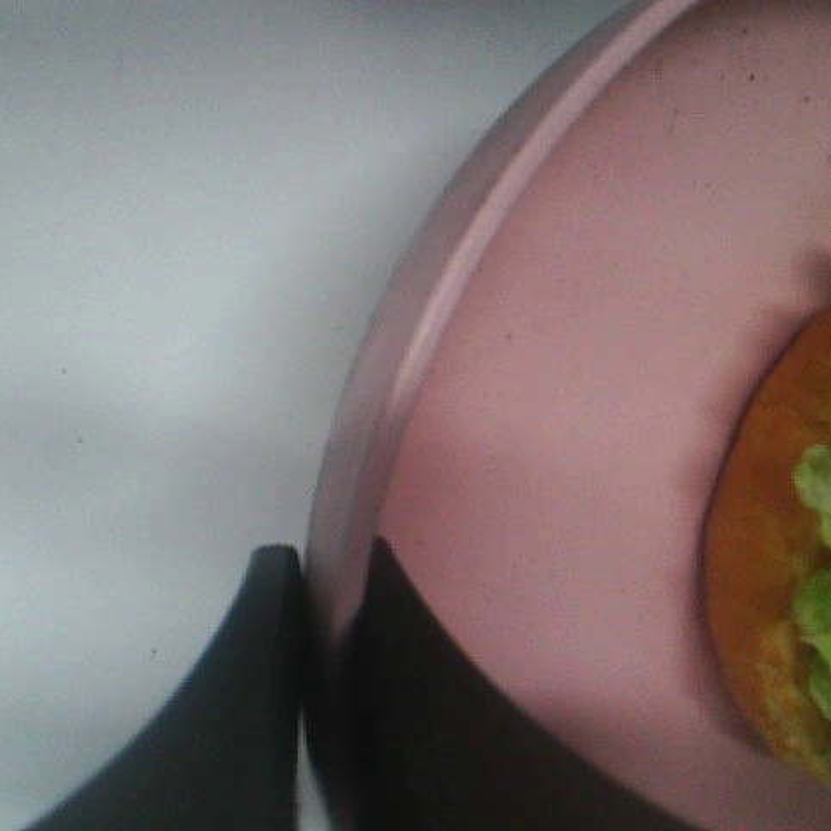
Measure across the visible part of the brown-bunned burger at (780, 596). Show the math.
True span ≈ 6.4 cm
Endpoints: (780, 355), (780, 757)
Apparent span = 757 − 355 = 402 px
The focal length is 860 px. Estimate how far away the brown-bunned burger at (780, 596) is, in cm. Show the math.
Depth = focal length × true span ÷ apparent span = 860 × 6.4 ÷ 402 = 13.7 cm
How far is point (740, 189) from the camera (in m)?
0.133
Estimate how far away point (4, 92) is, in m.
0.182
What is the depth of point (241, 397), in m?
0.212
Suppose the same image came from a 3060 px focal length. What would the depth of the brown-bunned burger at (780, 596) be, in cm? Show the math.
Depth = focal length × true span ÷ apparent span = 3060 × 6.4 ÷ 402 = 48.7 cm
